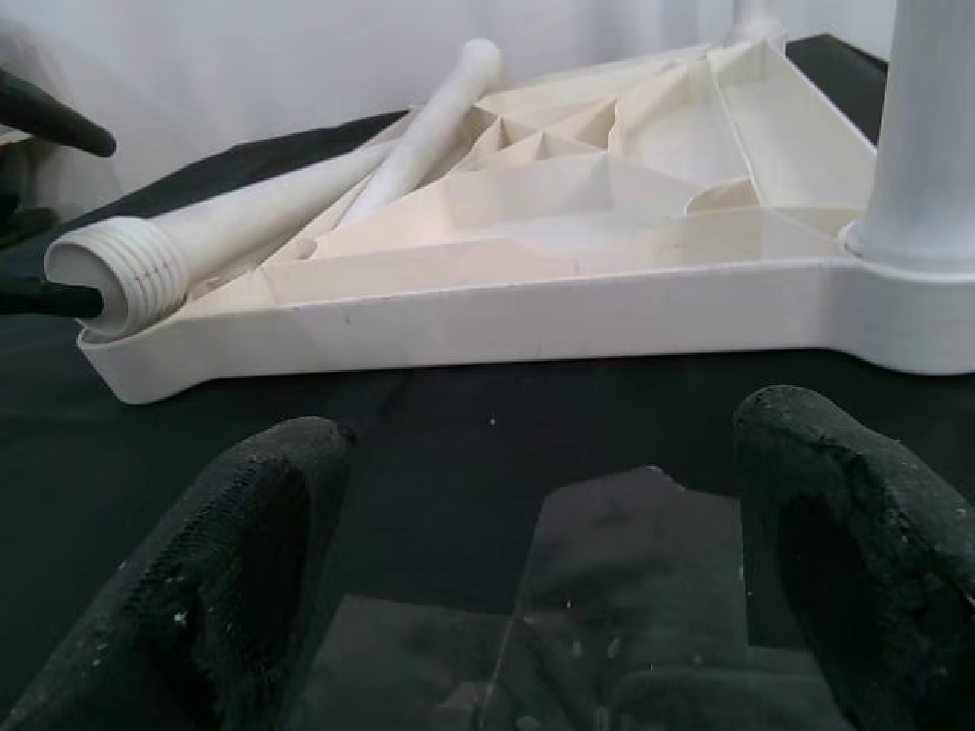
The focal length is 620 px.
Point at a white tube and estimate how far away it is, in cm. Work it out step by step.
Location: (428, 137)
Opposite edges: (410, 127), (446, 153)
Apparent size = √((446 - 410)² + (153 - 127)²) = 44 px
True size ≈ 3.1 cm
Depth = focal length × true size / apparent size = 620 × 3.1 / 44 = 43.7 cm
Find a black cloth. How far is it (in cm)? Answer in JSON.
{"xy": [465, 448], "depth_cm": 20.8}
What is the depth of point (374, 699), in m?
0.14
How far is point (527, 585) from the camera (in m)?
0.16
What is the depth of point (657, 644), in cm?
13.8
